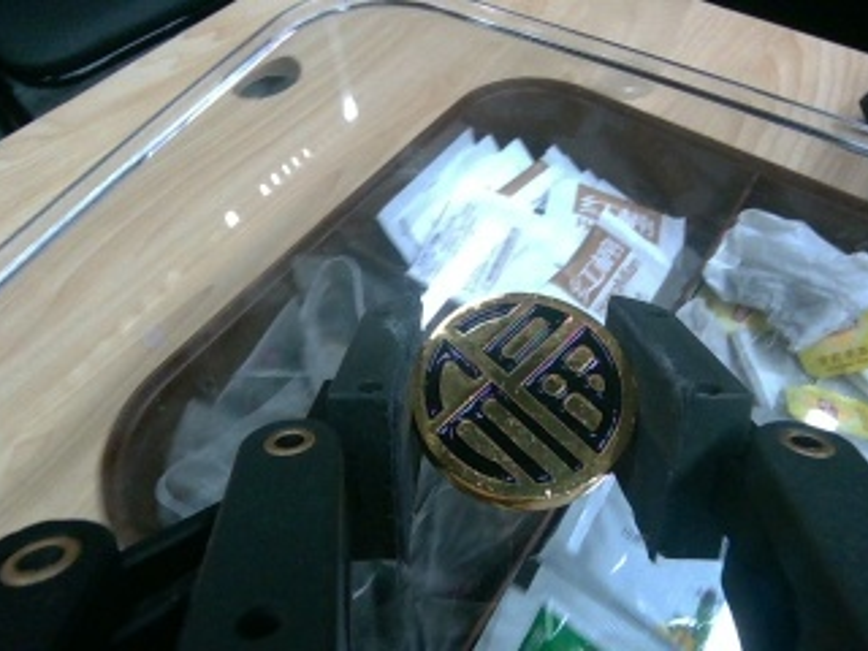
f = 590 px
the round gold-and-black disc physical width: 3.4 cm
